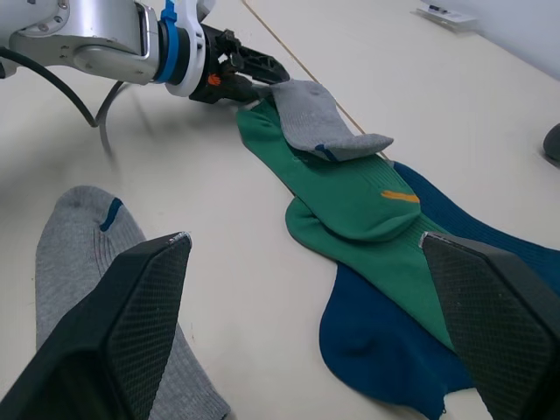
Q: How much farther from the camera is the spot at pixel (114, 117) than the spot at pixel (278, 275)?
A. 27 mm B. 51 mm C. 95 mm
A: C
Q: How much farther from the camera is the spot at pixel (512, 235) than the spot at pixel (282, 283)?
A. 50 mm B. 71 mm C. 143 mm D. 101 mm
A: A
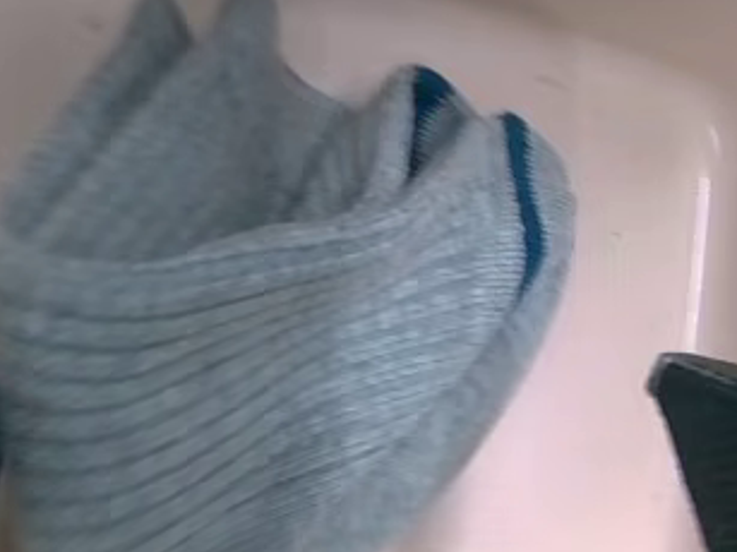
Q: How much farther from the camera is the spot at pixel (558, 150) than the spot at pixel (313, 438)?
A. 42 mm B. 68 mm C. 25 mm
A: B
Q: How much farther from the camera is the spot at pixel (274, 171) than the spot at pixel (207, 394)?
A: 25 mm
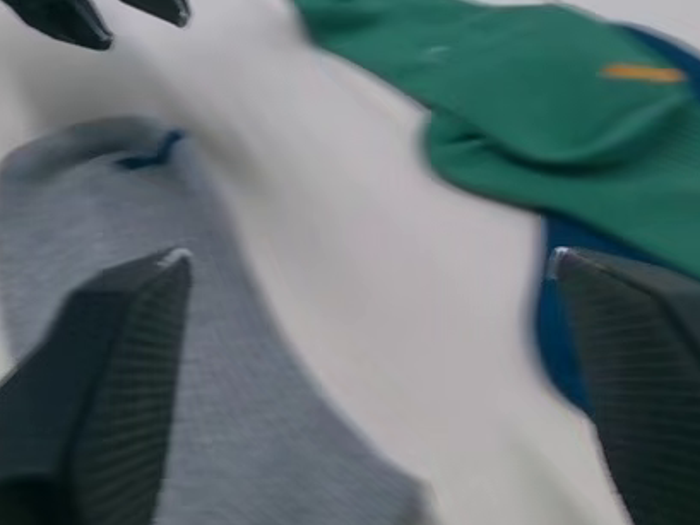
Q: How much farther from the camera is the spot at pixel (247, 70) than the spot at pixel (132, 500)?
A. 421 mm B. 246 mm C. 722 mm D. 1236 mm
A: B
Q: How much farther from the camera is the spot at pixel (242, 214) than the spot at pixel (223, 334)?
A. 44 mm B. 25 mm
A: A
